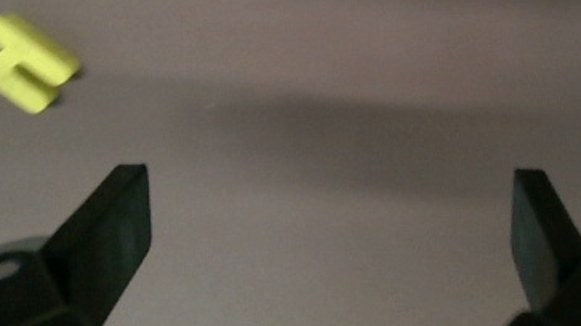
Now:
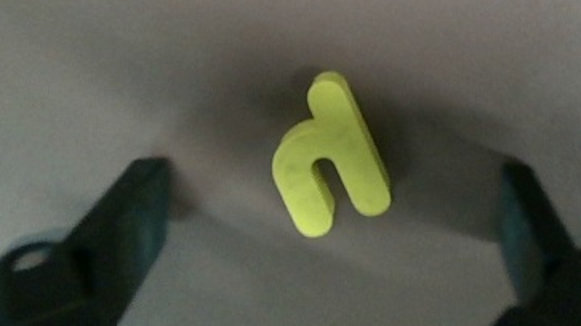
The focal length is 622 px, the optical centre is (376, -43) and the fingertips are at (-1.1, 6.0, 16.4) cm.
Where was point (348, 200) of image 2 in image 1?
[44, 78]
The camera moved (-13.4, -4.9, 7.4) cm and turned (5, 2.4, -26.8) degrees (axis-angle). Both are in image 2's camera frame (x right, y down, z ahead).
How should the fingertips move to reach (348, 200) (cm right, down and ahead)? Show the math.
In image 1: (44, 78)
Lens distortion: small
Without the rotation = (44, 78) rotated by (-5, -2.4, 26.8) degrees = (-25, -39)
Disparity in x = -25 - 348 = -373 px
Pixels from centre = -25 - 376 = -401 px
Depth = (focal length × move right - pixels from centre × move ahead) / disparity = (622 × (-13.4) - (-401) × 7.4) / (-373) = (-8334.8 - (-2967.4)) / (-373) = -5367.4 / (-373) = 14.4 cm
Right of the camera = (x - centre x) × depth / focal length = (348 - 376) × 14.4 / 622 = -0.6 cm
Down from the camera = (y - centre y) × depth / focal length = (200 - (-43)) × 14.4 / 622 = 5.6 cm
From the fingertips = (right, down, depth) - fingertips = (-0.6, 5.6, 14.4) - (-1.1, 6.0, 16.4) = (0.5, -0.4, -2.0) cm
Between the fingers? yes
